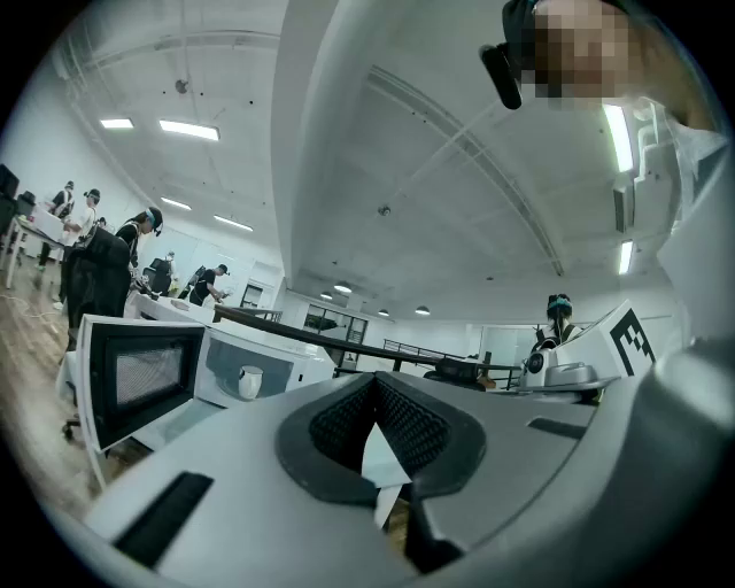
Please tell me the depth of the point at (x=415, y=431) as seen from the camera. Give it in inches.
2.5 in
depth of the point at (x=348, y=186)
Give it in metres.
2.823 m
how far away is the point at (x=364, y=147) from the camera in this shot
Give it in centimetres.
206.7 cm
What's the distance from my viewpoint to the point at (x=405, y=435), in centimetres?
6.9 cm
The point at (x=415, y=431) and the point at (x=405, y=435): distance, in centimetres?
1.0 cm
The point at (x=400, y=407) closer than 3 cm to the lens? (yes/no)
No
